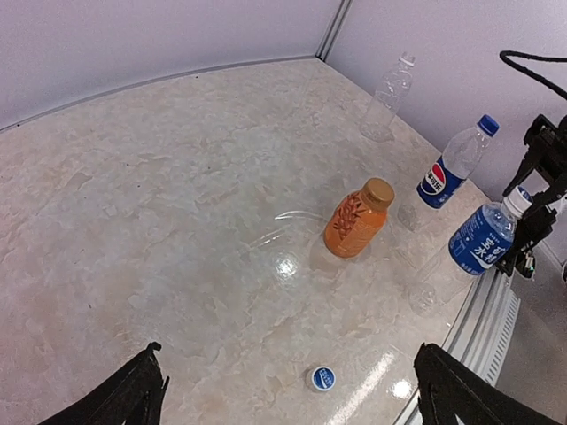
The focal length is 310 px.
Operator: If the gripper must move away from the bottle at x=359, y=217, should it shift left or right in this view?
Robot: Left.
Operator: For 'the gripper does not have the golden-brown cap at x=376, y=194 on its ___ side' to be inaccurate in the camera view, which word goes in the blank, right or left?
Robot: Right.
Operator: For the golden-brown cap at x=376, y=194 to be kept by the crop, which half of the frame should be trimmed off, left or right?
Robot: Left.
